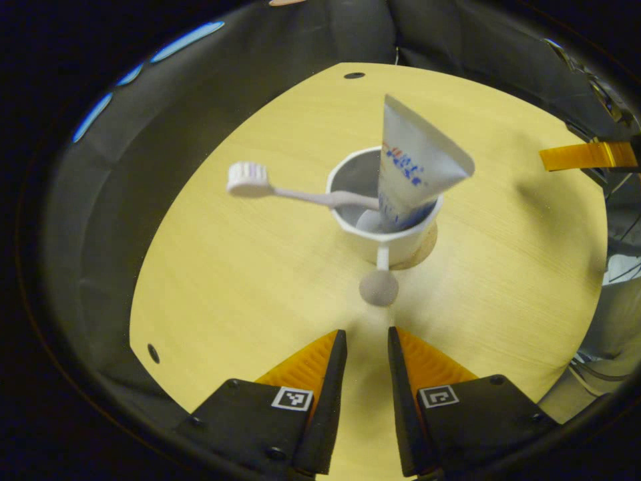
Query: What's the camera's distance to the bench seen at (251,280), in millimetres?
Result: 252 millimetres.
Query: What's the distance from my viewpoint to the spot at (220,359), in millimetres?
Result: 232 millimetres.
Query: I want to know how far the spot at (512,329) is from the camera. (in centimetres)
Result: 13.8 centimetres.
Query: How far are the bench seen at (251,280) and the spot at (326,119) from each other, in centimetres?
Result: 31.7 centimetres.
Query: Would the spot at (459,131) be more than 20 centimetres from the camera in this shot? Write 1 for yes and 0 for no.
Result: 1
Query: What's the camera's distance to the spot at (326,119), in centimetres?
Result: 31.8 centimetres.
